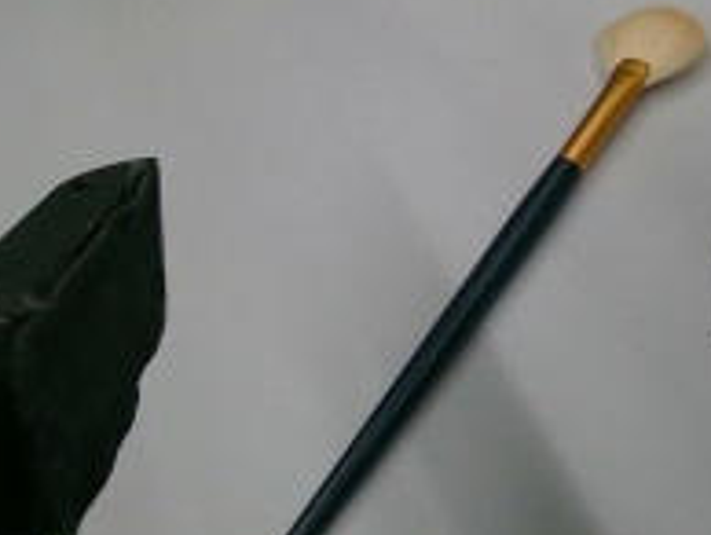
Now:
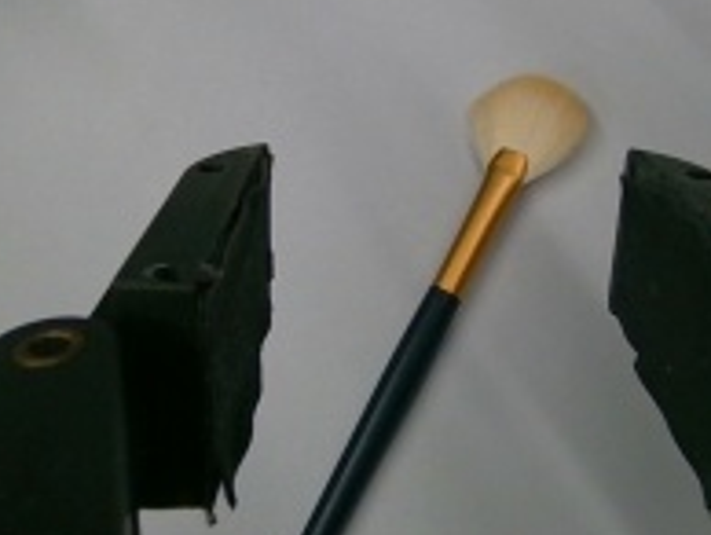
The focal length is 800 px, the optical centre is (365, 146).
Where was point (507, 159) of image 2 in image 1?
[630, 65]
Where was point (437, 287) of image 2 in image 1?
[562, 157]
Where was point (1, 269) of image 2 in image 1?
[155, 143]
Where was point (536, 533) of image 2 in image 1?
[652, 372]
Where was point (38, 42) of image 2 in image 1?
out of view
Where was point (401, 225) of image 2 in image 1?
[527, 120]
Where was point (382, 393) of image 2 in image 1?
[503, 241]
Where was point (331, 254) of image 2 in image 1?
[460, 140]
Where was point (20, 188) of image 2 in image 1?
[181, 86]
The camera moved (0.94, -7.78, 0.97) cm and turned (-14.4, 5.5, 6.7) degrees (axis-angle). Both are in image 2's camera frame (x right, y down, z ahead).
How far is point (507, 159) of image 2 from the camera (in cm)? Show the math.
Same point in image 1: (630, 65)
Lens distortion: small
Without the rotation = (630, 65) rotated by (14.4, -5.5, -6.7) degrees = (537, -170)
Disparity in y = -170 - 159 = -329 px
Pixels from centre = -170 - 146 = -316 px
Depth = (focal length * move down - pixels from centre * move ahead) / disparity = (800 * (-7.78) - (-316) * 0.97) / (-329) = (-6224 - (-306.52)) / (-329) = -5917.48 / (-329) = 18.0 cm
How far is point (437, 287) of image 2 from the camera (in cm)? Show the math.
Same point in image 1: (562, 157)
Lens distortion: small
Without the rotation = (562, 157) rotated by (14.4, -5.5, -6.7) degrees = (475, -65)
Disparity in y = -65 - 287 = -352 px
Pixels from centre = -65 - 146 = -211 px
Depth = (focal length * move down - pixels from centre * move ahead) / disparity = (800 * (-7.78) - (-211) * 0.97) / (-352) = (-6224 - (-204.67)) / (-352) = -6019.33 / (-352) = 17.1 cm
